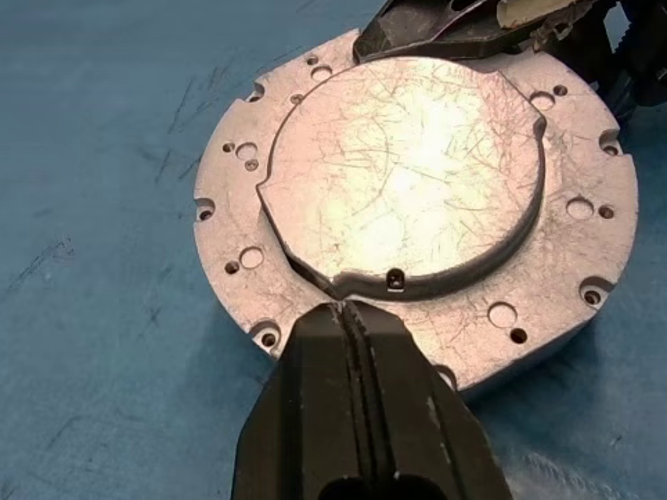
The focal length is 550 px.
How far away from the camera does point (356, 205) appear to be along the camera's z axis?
0.115 m

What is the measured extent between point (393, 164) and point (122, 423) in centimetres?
8.9

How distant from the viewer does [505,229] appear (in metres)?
0.108

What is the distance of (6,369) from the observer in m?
0.143

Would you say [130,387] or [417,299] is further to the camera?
[130,387]

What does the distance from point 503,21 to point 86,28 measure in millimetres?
251

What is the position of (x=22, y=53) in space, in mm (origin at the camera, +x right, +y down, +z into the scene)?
(-168, -107, 288)

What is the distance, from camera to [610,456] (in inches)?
4.42

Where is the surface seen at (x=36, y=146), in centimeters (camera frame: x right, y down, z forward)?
(-12.3, -4.3, 22.1)

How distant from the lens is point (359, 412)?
2.78 inches

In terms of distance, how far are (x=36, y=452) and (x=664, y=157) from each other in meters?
0.194

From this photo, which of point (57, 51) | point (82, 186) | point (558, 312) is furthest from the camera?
point (57, 51)

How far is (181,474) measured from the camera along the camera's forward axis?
118 mm

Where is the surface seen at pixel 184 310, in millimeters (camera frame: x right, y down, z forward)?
(-42, 17, 151)

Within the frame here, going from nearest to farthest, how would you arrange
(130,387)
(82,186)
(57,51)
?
(130,387) → (82,186) → (57,51)

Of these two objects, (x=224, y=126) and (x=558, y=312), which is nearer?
(x=558, y=312)

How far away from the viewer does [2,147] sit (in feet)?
0.734

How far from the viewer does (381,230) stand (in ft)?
0.365

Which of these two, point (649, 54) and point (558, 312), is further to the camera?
point (649, 54)

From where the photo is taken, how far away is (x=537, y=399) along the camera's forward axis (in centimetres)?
12.3

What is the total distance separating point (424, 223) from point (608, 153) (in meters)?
0.045

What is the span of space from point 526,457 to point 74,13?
1.101ft
